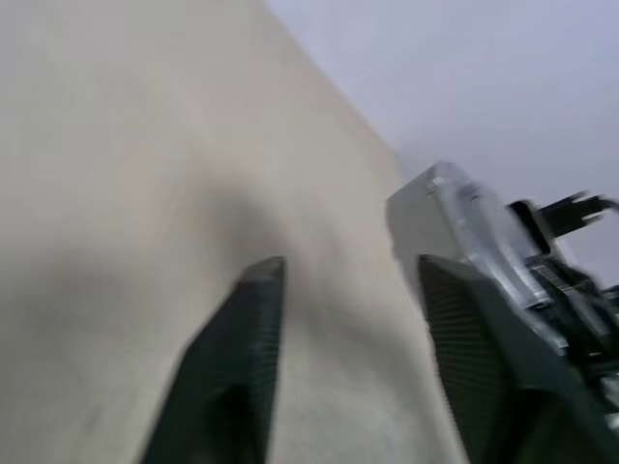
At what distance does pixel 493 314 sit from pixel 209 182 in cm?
22.7

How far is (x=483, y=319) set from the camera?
6.8 centimetres

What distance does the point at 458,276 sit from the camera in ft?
0.265

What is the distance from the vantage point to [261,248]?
27.0 centimetres

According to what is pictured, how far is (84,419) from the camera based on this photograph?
13.2 cm

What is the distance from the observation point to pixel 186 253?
214mm

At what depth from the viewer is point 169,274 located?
196 millimetres

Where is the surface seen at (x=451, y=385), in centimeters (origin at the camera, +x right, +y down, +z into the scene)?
(3.1, 3.3, 8.2)

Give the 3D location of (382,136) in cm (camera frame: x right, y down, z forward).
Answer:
(16.2, -21.6, 84.2)

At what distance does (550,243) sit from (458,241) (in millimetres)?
97

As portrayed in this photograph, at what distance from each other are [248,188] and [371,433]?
20.0cm

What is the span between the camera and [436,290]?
92 millimetres

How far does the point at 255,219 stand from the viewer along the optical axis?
0.285m

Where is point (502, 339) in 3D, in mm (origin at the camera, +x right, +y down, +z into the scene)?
(33, 18, 64)

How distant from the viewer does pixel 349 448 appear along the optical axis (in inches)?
9.38
